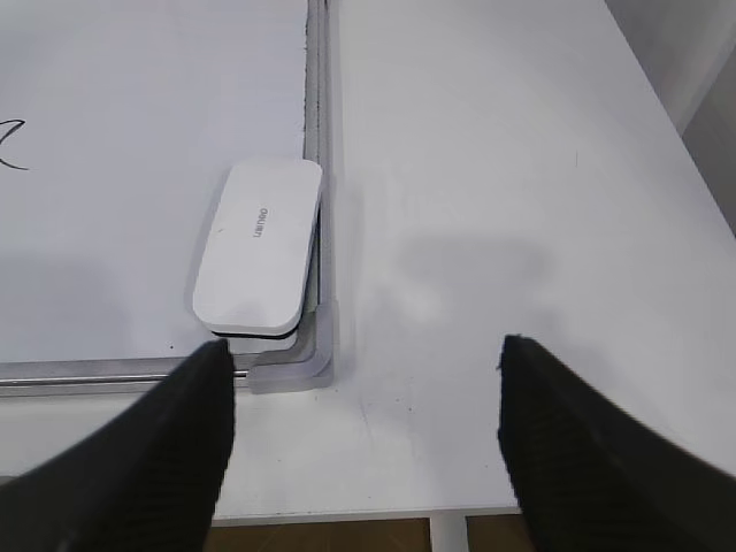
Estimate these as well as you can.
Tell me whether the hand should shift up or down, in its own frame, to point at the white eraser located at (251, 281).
Down
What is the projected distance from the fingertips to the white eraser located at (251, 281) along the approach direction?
0.191 metres
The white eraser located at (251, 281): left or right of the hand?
Left
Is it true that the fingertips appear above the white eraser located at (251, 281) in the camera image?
No
